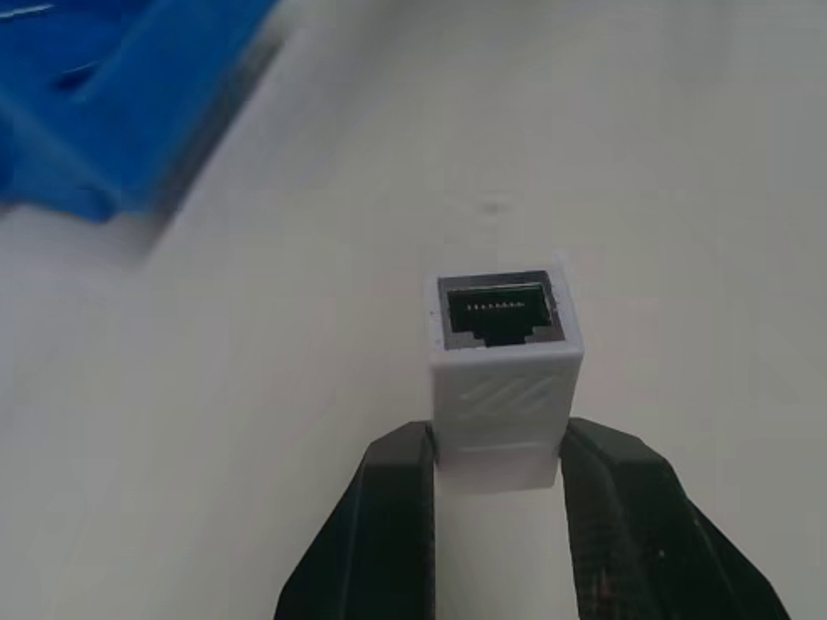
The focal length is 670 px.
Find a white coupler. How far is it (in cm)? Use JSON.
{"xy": [500, 365], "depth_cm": 8.3}
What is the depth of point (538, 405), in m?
0.090
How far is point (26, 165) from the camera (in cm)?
19.5
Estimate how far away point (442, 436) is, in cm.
9.5
